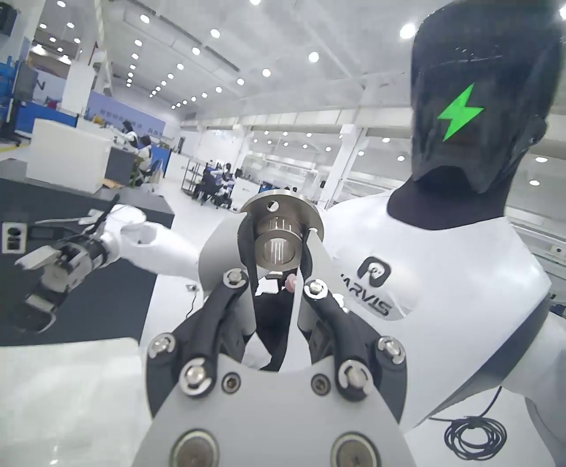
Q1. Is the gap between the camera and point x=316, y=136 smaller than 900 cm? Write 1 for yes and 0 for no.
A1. 1

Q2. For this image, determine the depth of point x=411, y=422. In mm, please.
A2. Roughly 225 mm

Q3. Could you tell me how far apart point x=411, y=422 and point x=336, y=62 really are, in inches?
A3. Roughly 231.4 in

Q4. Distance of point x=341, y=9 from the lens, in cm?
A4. Roughly 325.3 cm

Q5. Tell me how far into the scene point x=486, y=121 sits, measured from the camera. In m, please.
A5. Roughly 0.214 m

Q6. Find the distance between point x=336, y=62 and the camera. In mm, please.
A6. Roughly 4392 mm

